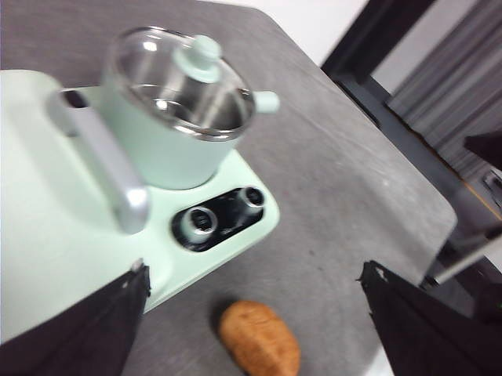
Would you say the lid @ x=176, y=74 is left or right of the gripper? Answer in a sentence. To reach the lid @ x=176, y=74, the hand has to go left.
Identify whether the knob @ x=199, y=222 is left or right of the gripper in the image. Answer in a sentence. Relative to my fingers, the knob @ x=199, y=222 is on my left.
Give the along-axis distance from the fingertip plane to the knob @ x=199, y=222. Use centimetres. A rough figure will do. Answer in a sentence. The forward distance from the fingertips along the approach axis to the knob @ x=199, y=222 is 22 centimetres.
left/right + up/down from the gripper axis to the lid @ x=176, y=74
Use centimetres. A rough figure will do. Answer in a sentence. In gripper coordinates, pointing the fingers straight at the lid @ x=176, y=74 calls for a shift of 8 centimetres to the left and 5 centimetres up.
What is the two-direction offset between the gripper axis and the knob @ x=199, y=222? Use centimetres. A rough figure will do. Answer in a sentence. To center the knob @ x=199, y=222 on the tool axis, the gripper moves 6 centimetres to the left and 9 centimetres down.
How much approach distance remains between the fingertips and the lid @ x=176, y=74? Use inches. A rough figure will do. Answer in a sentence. Measured along the approach axis, the fingertips are short of the lid @ x=176, y=74 by 10 inches.
